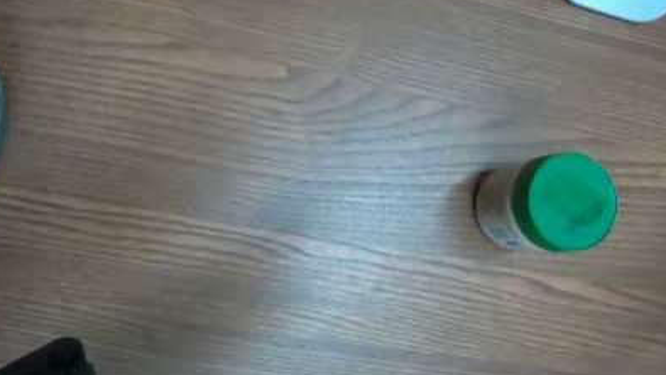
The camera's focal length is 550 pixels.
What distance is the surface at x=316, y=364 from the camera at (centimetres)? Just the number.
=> 39.7
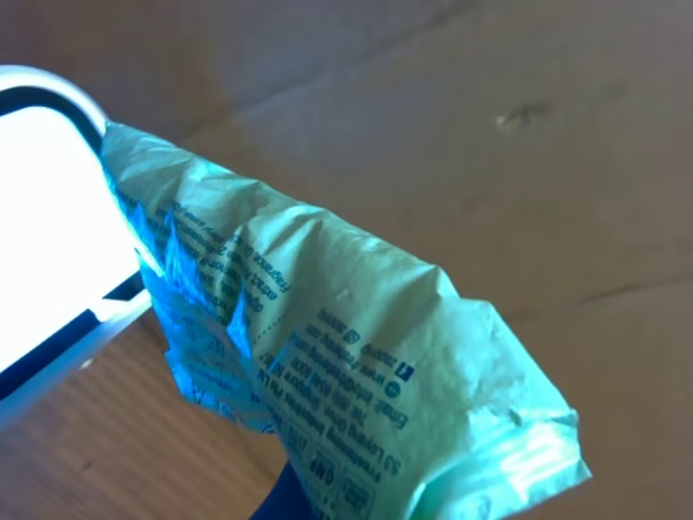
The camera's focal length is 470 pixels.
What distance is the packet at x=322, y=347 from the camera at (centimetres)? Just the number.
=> 7.3
